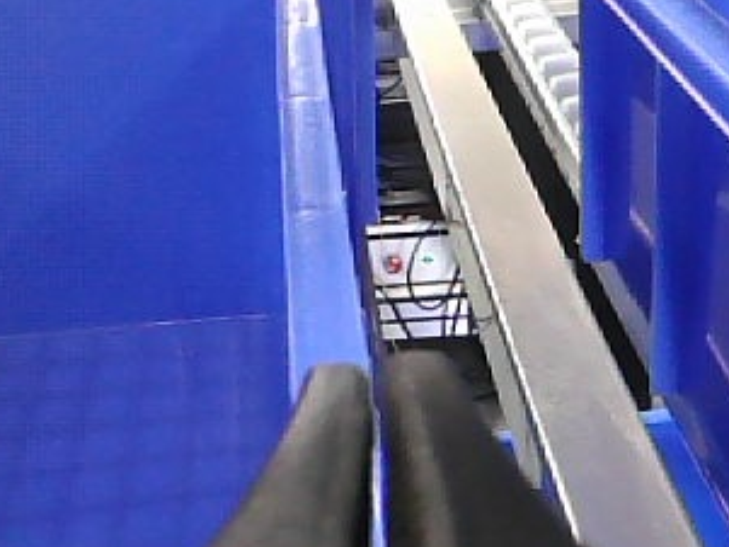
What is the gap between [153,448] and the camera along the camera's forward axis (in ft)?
1.442

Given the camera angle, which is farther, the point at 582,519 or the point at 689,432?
the point at 689,432

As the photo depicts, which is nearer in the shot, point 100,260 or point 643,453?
point 643,453

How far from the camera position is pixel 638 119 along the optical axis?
0.447 m

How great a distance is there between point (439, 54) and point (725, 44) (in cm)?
42.0

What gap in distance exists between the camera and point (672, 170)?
40.2 centimetres

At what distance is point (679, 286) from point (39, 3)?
256 millimetres

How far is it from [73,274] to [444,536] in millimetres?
427

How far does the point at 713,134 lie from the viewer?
0.364 m

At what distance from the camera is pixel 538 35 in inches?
33.87

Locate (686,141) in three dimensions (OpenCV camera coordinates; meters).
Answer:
(0.104, -0.042, 0.382)

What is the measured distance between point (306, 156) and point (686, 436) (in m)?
0.206

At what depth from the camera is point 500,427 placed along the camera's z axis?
552 millimetres

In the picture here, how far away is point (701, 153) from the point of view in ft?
1.233

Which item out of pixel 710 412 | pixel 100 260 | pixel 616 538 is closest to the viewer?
pixel 616 538

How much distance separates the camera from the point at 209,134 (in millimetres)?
467

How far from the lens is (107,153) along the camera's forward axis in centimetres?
46.9

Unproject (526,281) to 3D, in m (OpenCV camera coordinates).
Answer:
(0.068, 0.003, 0.502)

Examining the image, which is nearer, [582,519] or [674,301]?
[582,519]

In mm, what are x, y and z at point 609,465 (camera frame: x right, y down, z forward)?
(80, 62, 399)

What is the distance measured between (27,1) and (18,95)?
38 millimetres

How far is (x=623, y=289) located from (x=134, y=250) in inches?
8.15

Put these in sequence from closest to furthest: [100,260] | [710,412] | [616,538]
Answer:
[616,538] < [710,412] < [100,260]
